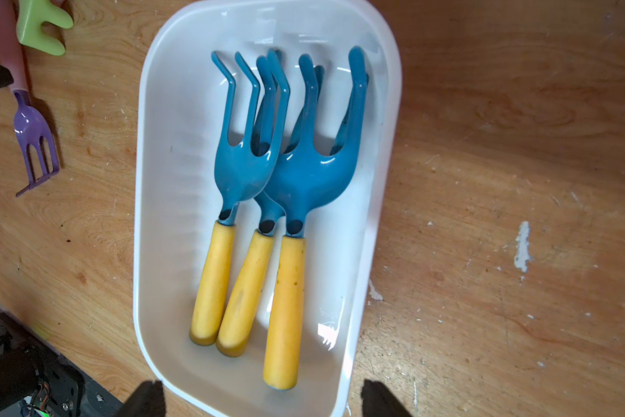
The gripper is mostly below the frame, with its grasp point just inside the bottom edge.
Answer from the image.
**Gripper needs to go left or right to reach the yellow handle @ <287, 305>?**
right

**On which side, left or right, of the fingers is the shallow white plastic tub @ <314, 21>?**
right

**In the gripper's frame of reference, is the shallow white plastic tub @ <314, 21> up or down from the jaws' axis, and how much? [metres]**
up 0.11 m

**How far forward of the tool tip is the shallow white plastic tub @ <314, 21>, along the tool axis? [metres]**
about 0.13 m

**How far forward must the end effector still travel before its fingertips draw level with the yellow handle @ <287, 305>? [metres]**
about 0.10 m

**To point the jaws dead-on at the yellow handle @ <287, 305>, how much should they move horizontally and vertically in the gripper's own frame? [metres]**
right 0.01 m / down 0.05 m

